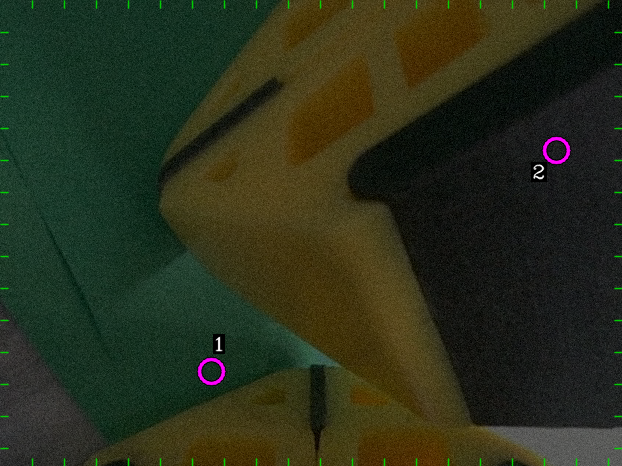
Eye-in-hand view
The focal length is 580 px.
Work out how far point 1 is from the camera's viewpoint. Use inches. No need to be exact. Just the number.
3
